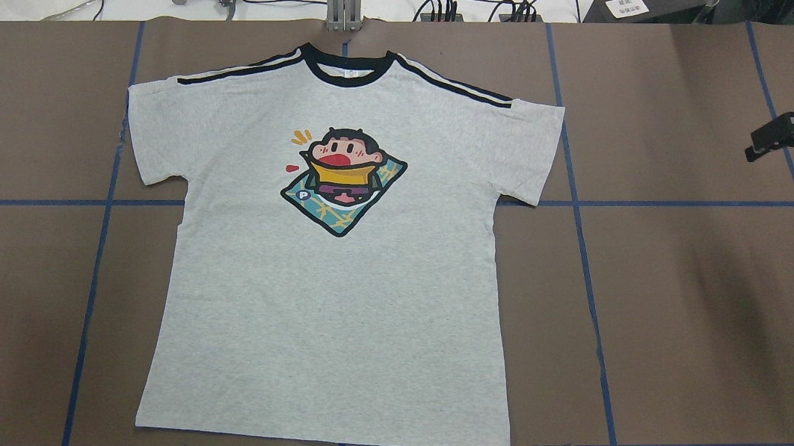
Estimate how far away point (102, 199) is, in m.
0.897
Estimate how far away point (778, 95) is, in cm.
98.9
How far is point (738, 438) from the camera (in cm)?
76.9
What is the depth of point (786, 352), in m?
0.821
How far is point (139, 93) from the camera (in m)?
0.963
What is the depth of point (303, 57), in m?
0.998
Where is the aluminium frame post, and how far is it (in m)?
(343, 13), 0.987 m
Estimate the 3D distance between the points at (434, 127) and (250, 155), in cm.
33.6
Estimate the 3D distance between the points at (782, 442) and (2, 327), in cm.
119.4
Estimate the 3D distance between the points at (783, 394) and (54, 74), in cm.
135.4
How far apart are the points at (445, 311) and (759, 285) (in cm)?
52.2
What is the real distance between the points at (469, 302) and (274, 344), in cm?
31.5
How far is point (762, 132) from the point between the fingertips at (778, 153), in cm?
9.2
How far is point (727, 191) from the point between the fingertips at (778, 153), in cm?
15.0
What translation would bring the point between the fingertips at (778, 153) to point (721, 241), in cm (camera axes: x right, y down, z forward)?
-0.3, 12.4, 11.6
